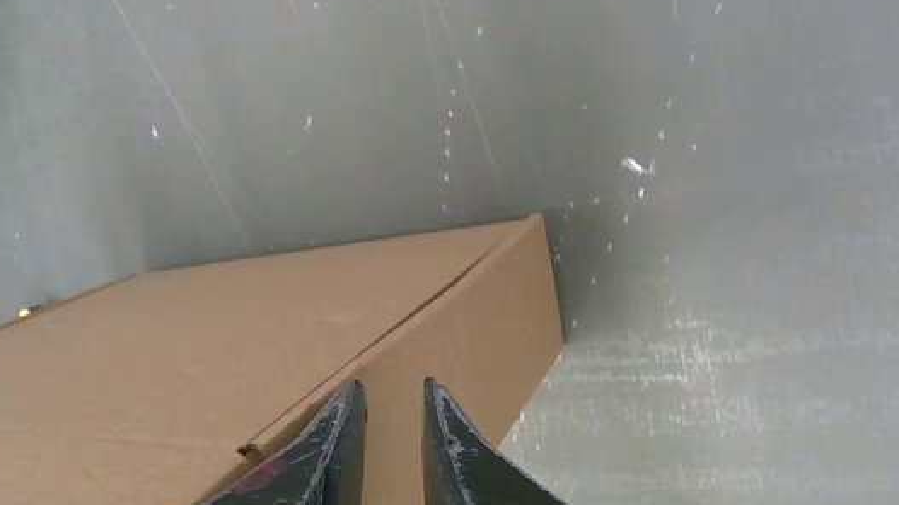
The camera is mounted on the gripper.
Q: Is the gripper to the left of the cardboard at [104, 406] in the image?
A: Nope.
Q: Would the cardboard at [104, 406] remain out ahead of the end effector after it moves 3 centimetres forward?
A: Nope.
